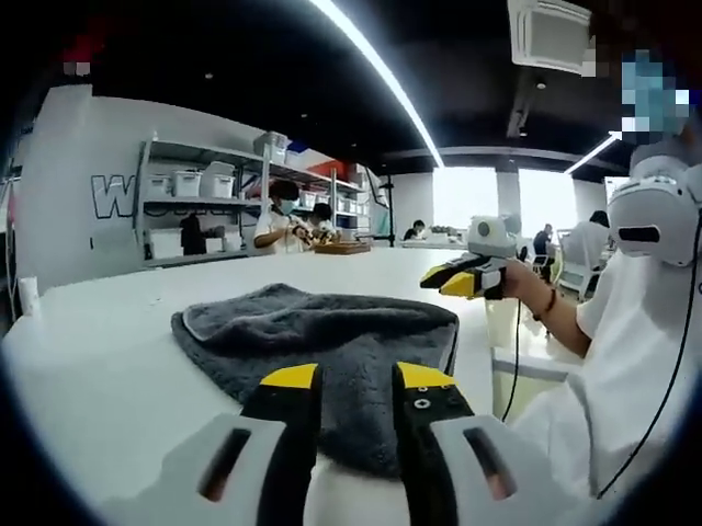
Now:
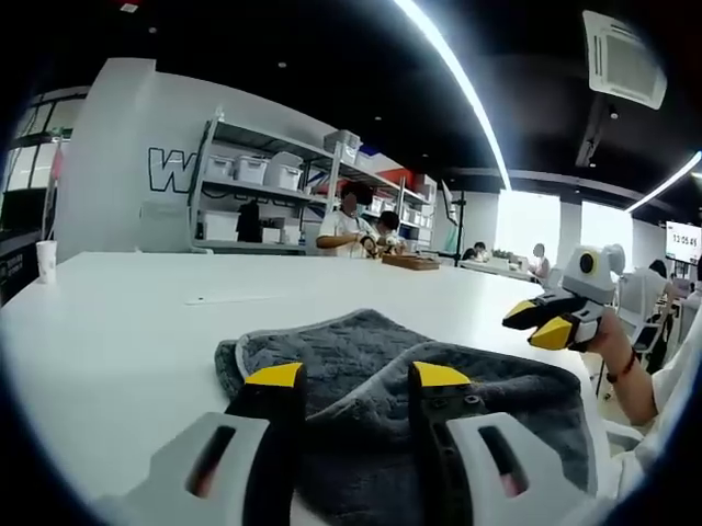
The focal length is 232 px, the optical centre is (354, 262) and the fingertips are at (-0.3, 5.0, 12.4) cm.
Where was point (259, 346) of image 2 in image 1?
[199, 312]
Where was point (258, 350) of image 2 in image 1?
[198, 315]
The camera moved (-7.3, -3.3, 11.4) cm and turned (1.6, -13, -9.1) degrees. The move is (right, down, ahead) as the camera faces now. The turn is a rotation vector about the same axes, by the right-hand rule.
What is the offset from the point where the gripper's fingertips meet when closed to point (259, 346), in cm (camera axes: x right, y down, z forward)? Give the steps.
In image 1: (199, 312)
Lens distortion: noticeable, but triangulation still works here
With the camera's turn undone = (199, 312) rotated by (-1.6, 13, 9.1) degrees = (260, 294)
Disparity in y = 294 − 346 = -52 px
Pixels from centre = 294 − 262 = 32 px
Depth = (focal length × move down − pixels from centre × move ahead) ÷ disparity = (232 × (-3.3) − 32 × 11.4) ÷ (-52) = (-765.6 − 364.8) ÷ (-52) = -1130.4 ÷ (-52) = 21.7 cm
Right of the camera ≈ -9.9 cm
Down from the camera ≈ 8.8 cm
Offset = (right, down, depth) − fingertips = (-9.9, 8.8, 21.7) − (-0.3, 5.0, 12.4) = (-9.6, 3.8, 9.3) cm
Would closing now pinch that exact spot? no
